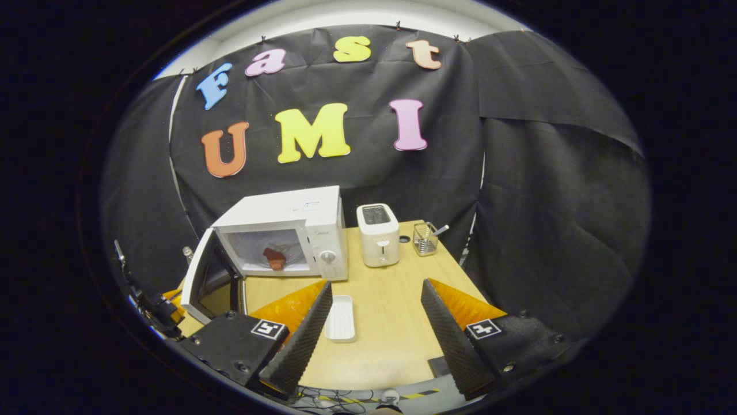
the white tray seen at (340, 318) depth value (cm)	40.1
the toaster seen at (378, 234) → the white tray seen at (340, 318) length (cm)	30.1
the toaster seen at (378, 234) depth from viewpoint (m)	0.562
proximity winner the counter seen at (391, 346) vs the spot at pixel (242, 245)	counter seen at (391, 346)
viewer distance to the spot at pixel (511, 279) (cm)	76.5
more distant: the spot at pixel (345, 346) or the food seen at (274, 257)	food seen at (274, 257)
